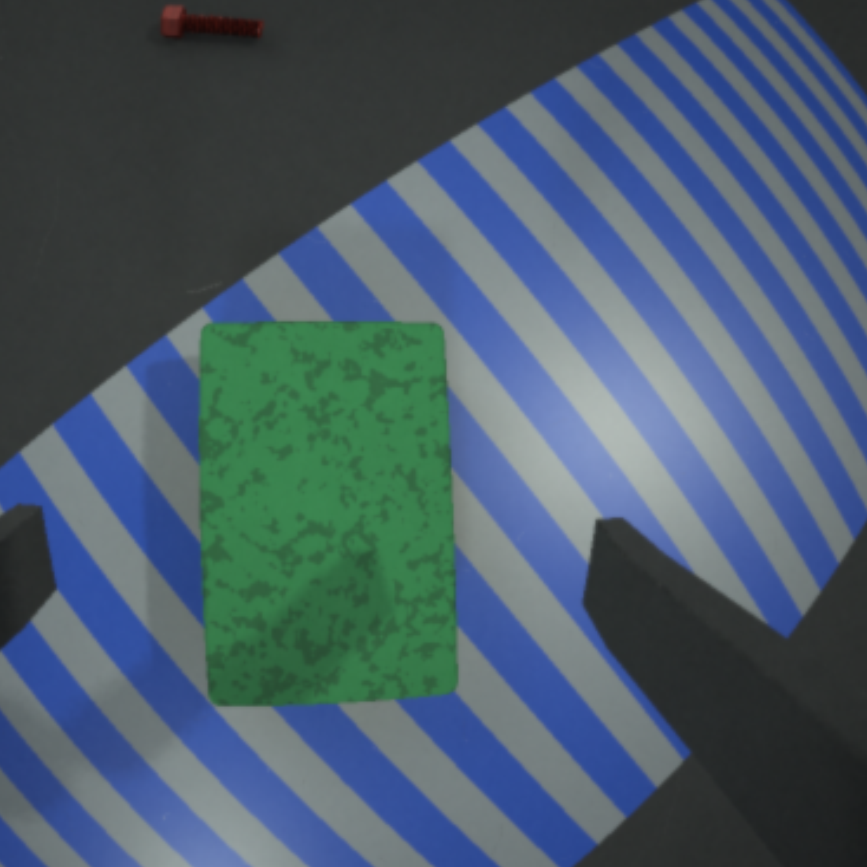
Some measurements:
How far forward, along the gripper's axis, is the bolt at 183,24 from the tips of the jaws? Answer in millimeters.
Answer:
around 140 mm
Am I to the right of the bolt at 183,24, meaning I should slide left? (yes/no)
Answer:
yes
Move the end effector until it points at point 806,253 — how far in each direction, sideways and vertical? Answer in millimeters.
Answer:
217 mm right and 65 mm up
